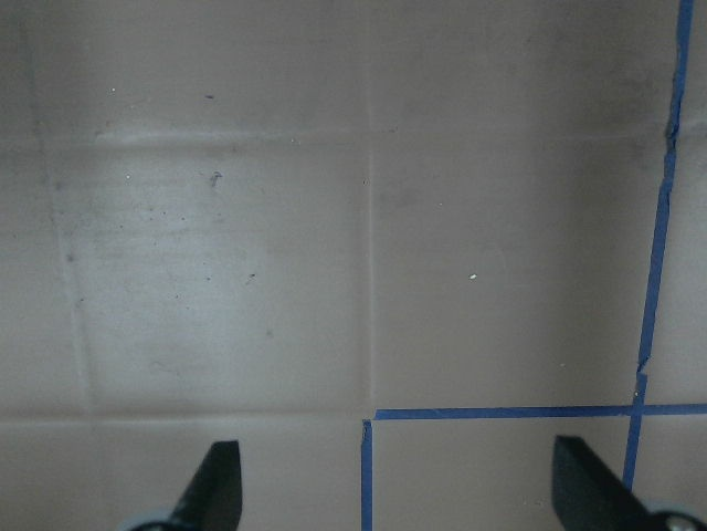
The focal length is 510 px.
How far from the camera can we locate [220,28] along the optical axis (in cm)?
37.2

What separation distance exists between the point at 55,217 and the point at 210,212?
4.85 inches

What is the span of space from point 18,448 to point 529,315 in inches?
18.25

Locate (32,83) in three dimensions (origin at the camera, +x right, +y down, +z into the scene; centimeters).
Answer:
(-24.1, -13.7, 38.1)

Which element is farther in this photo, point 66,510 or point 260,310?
point 66,510

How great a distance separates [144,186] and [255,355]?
0.163 metres

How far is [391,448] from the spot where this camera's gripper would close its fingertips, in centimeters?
31.4

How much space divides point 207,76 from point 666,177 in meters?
0.359

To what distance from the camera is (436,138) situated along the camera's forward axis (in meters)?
0.391

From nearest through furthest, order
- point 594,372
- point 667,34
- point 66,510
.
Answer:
point 667,34 < point 594,372 < point 66,510

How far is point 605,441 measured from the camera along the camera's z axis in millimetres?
453

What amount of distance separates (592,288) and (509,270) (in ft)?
0.231

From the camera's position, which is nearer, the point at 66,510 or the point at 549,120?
the point at 549,120

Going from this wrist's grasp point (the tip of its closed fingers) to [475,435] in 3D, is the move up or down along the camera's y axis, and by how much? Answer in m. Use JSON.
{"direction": "down", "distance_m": 0.090}

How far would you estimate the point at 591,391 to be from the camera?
441 mm

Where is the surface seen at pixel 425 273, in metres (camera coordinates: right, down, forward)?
(0.058, 0.005, 0.417)

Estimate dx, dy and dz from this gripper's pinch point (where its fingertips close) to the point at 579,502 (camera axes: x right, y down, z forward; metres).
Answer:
(0.043, 0.001, -0.034)

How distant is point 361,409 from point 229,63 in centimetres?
29.9

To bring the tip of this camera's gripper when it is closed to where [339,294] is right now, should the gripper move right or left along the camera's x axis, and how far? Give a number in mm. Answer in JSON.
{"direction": "left", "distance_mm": 25}

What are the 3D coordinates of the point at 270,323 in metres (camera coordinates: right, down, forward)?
(-0.071, 0.047, 0.428)

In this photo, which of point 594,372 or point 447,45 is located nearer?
point 447,45

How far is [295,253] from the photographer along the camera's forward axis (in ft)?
1.355

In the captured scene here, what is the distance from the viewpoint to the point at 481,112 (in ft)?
1.266

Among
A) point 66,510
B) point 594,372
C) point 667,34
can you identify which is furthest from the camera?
point 66,510

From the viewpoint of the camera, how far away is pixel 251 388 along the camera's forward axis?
0.442 meters

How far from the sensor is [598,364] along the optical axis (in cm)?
43.5

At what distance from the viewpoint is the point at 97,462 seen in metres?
0.461
